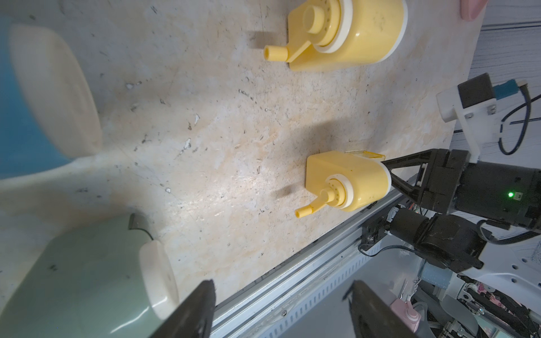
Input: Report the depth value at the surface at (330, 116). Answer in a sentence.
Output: The camera is separated from the surface at (330, 116) by 249 mm.
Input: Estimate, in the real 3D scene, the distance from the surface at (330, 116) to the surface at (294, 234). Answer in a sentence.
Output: The 3D distance between the surface at (330, 116) and the surface at (294, 234) comes to 163 mm.
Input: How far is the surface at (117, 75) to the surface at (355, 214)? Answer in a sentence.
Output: A string stretched from the surface at (117, 75) to the surface at (355, 214) would measure 377 mm.
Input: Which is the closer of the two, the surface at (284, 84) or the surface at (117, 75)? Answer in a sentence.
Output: Depth-wise, of the surface at (284, 84) and the surface at (117, 75), the nearer is the surface at (117, 75).
